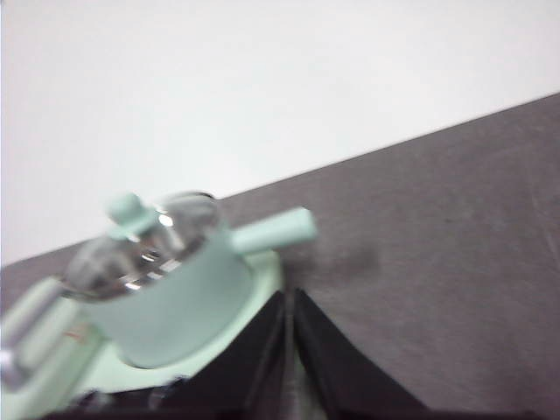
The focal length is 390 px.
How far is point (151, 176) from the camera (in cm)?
82.8
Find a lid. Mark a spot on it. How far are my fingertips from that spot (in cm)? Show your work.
Where the fingertips would meet: pixel (290, 303), depth: about 12.3 cm
Lid: pixel (152, 238), depth: about 36.6 cm
Forward = object depth - fingertip depth = 36.6 - 12.3 = 24.3 cm
Right of the fingertips: about -12.5 cm
Down from the fingertips: about -0.2 cm
Straight-line distance = sqrt(forward^2 + right^2 + down^2) = sqrt(24.3^2 + (-12.5)^2 + (-0.2)^2) = 27.3 cm
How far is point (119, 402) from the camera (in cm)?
32.9
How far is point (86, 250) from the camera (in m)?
0.402
